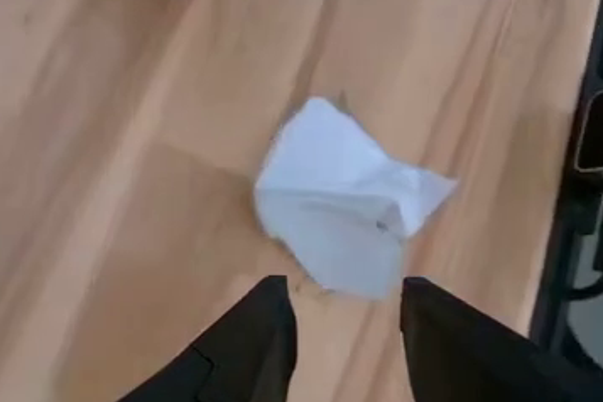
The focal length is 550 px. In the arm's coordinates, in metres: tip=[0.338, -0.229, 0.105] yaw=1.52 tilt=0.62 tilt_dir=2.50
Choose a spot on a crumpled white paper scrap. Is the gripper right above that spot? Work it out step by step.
Crumpled white paper scrap: at (345, 213)
Going straight down, the gripper lands at: (225, 297)
Error right in the image ≈ 0.040 m
Error up in the image ≈ 0.031 m
Image right, in the arm's axes = (cos(yaw), sin(yaw)) = (cos(1.52), sin(1.52)) = (0.051, 0.999)
Image up, in the arm's axes = (-sin(yaw), cos(yaw)) = (-0.999, 0.051)
Move = error right · image right + error up · image up = 0.040 · (0.051, 0.999) + 0.031 · (-0.999, 0.051) = (-0.029, 0.042) m
Target = tip + move = (0.338, -0.229) + (-0.029, 0.042) = (0.309, -0.187) m
Distance to move = √((-0.029)² + 0.042²) = 0.051 m
Lined up (within 0.02 m)? 0.051 ≥ 0.02, so no
